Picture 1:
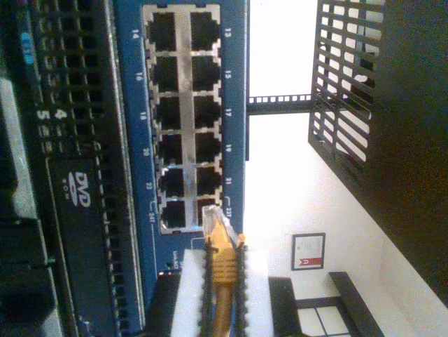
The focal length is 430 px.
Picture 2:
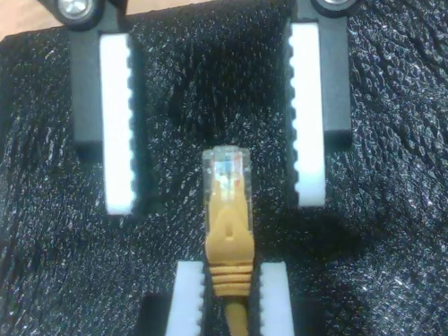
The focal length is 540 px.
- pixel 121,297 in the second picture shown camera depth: 17.1 in
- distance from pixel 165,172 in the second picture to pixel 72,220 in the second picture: 3.5 in
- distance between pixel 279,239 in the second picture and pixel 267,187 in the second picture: 1.7 in
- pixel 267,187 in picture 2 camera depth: 17.1 in
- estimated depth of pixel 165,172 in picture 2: 17.9 in
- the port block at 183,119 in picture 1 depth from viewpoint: 6.1 in
